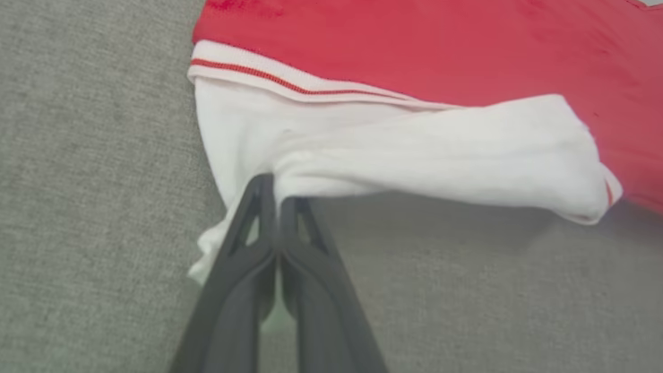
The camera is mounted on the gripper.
Compare the depth of the spot at pixel 1,76 and the spot at pixel 490,279; which is closer to the camera?
Answer: spot at pixel 1,76
Quick sanity check: the spot at pixel 496,366 more than 20 inches out from the camera? Reply YES or NO.
Answer: NO
Distance from camera to the spot at pixel 204,203: does it exceed 10 inches? Reply YES or NO.
Answer: NO
Figure out whether the spot at pixel 632,332 or the spot at pixel 140,351 is nearer the camera.
Answer: spot at pixel 140,351
depth of the spot at pixel 12,145
Measure in inches. A rough figure will do.
Answer: 5
